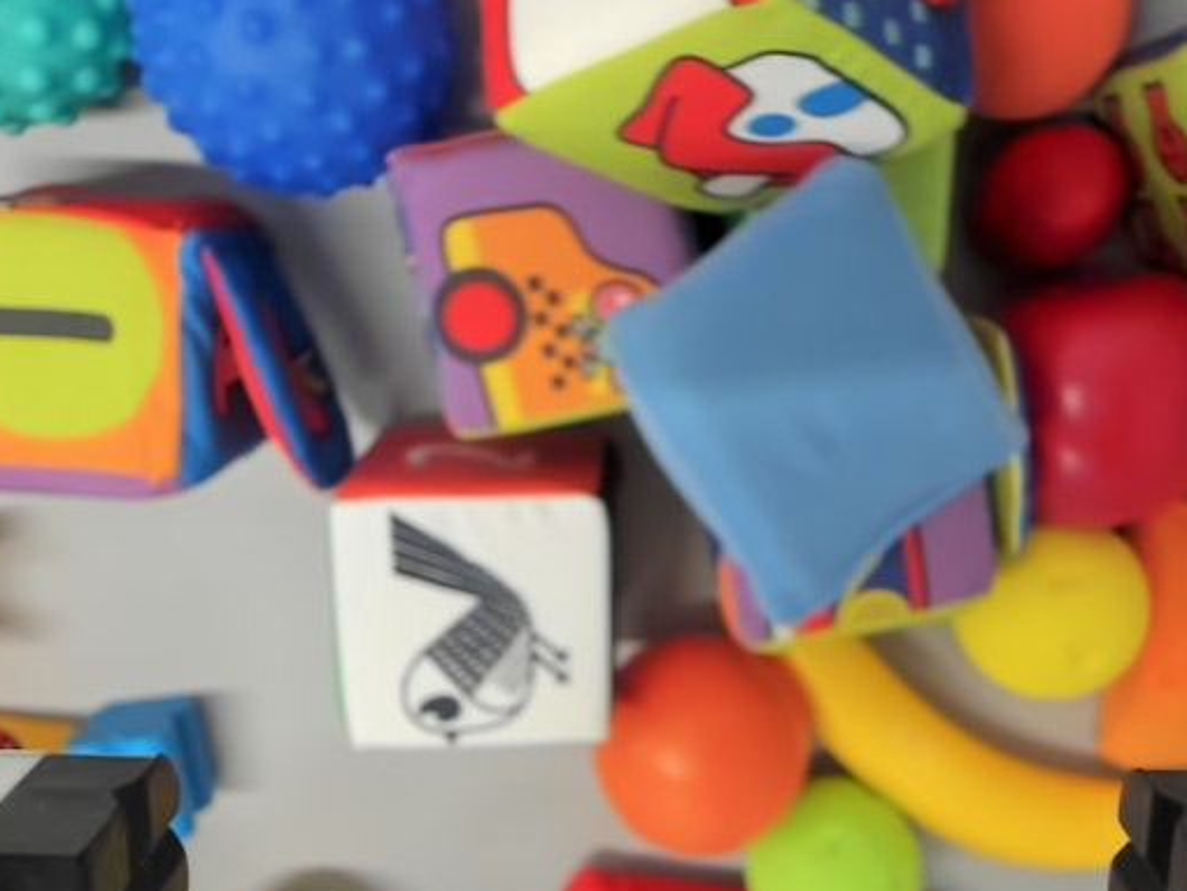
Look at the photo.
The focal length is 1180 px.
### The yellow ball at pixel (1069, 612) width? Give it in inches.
2.3 inches

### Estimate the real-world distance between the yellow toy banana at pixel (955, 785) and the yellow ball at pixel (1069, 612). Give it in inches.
3.1 inches

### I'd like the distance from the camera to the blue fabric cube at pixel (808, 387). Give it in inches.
10.7 inches

